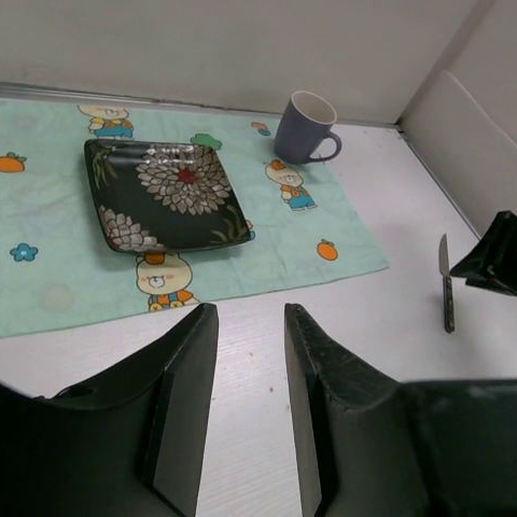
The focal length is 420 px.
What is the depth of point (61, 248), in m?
0.48
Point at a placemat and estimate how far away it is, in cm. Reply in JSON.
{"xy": [47, 274], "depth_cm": 45.7}
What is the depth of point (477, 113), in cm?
87.9
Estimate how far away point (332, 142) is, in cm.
84.0
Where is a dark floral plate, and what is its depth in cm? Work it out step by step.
Location: (165, 196)
Endpoints: (93, 197), (231, 190)
Span in the image = sqrt((231 - 93)**2 + (197 - 190)**2) = 138 px
True span ~ 19.2 cm
Distance = focal length * true span / span in the image = 420 * 19.2 / 138 = 58.4 cm
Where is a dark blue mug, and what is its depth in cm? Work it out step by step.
Location: (308, 119)
Endpoints: (308, 92), (308, 162)
Span in the image = 162 - 92 = 70 px
True span ~ 11.5 cm
Distance = focal length * true span / span in the image = 420 * 11.5 / 70 = 69.0 cm
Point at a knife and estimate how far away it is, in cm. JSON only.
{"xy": [449, 322], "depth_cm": 65.7}
